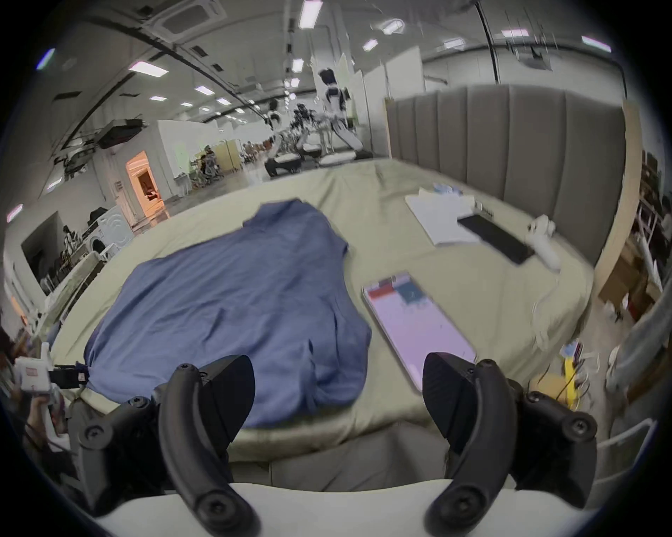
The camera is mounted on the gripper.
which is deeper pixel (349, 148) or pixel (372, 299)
pixel (349, 148)
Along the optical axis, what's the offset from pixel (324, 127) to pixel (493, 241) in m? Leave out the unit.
-2.866
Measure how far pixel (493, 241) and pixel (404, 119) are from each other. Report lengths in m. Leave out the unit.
0.786
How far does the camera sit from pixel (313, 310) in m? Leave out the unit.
0.237
